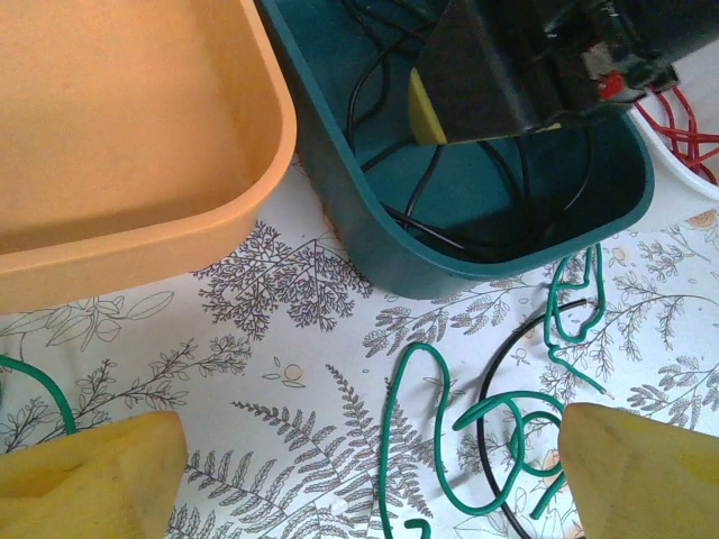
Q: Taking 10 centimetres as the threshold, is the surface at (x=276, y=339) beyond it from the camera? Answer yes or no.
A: Yes.
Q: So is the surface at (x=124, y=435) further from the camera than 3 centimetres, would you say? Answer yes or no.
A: Yes.
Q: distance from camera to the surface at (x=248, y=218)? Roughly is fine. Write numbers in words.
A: Seventeen centimetres.
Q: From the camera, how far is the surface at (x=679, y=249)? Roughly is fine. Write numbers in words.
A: Thirty centimetres.
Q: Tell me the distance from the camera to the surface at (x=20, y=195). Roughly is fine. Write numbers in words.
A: Nineteen centimetres.
